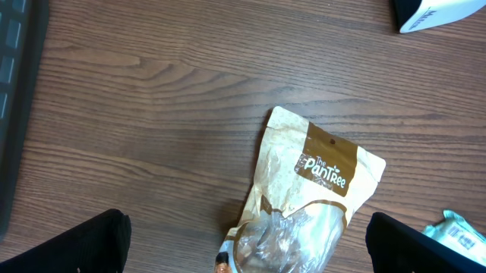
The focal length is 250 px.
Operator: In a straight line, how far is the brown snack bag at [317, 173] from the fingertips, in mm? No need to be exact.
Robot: 183 mm.
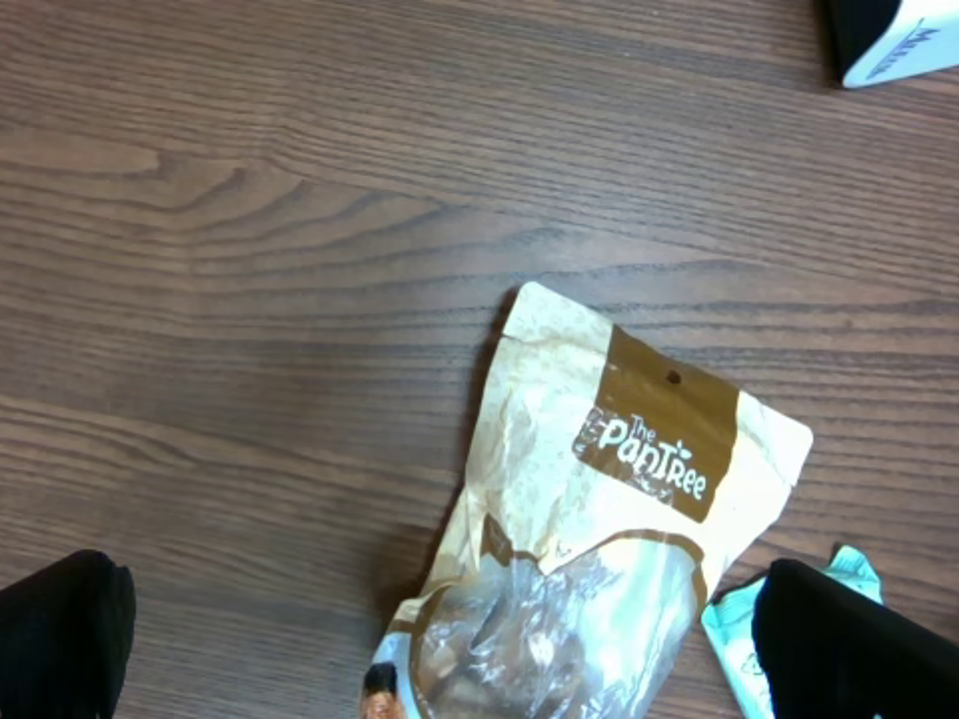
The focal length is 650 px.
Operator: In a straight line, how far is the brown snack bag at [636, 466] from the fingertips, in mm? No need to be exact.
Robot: 183 mm.
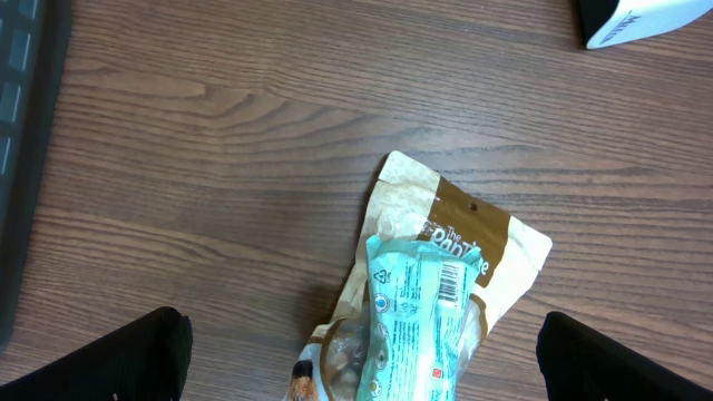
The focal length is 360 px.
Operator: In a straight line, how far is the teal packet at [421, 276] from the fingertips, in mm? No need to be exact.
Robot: 156 mm.
